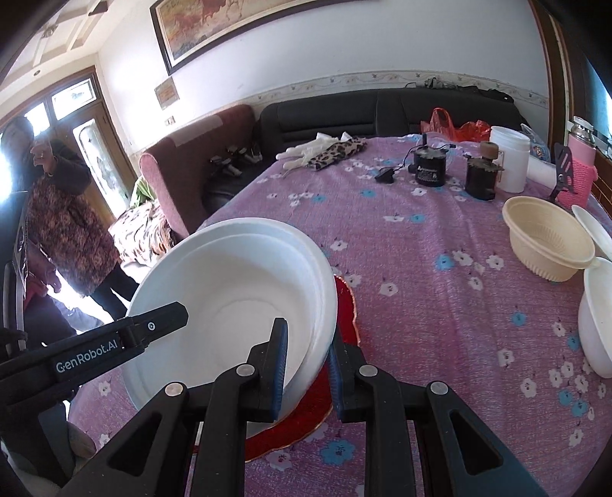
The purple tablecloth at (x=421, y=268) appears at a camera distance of 9 inches.
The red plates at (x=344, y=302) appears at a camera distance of 7 inches.
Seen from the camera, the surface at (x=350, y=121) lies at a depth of 48 inches.
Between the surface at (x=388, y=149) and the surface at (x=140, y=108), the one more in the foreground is the surface at (x=388, y=149).
